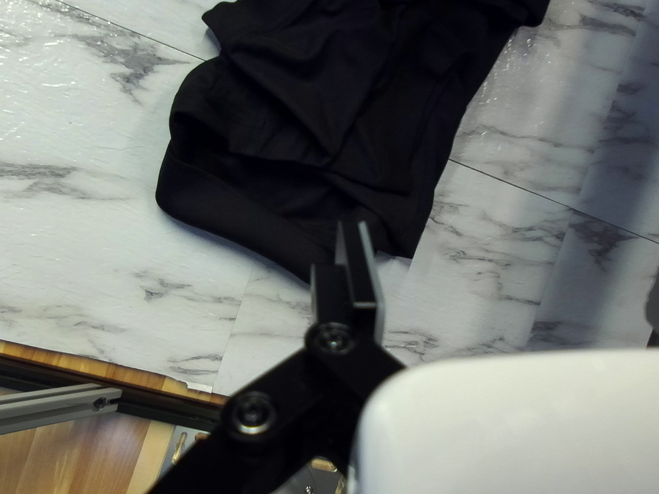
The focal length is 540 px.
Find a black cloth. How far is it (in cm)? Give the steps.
Pixel: (361, 37)
Endpoints: (211, 10), (456, 127)
Apparent span = √((456 − 211)² + (127 − 10)²) = 272 px
Actual span ≈ 24.3 cm
Depth = focal length × actual span / apparent span = 540 × 24.3 / 272 = 48.2 cm
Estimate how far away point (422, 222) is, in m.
0.506
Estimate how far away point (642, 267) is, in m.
0.600
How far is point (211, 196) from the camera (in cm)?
44.7
